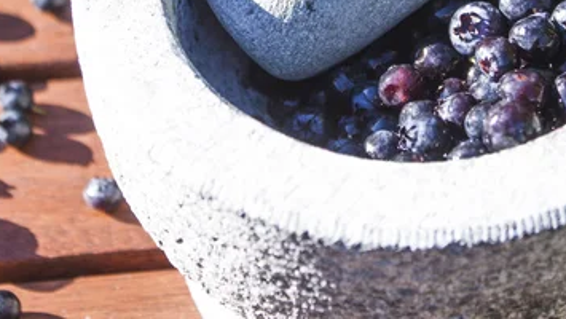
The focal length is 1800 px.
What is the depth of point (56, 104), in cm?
46.0
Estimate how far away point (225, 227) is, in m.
0.335
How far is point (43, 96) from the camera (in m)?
0.462
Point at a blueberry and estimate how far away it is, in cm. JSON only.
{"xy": [510, 125], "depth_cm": 34.5}
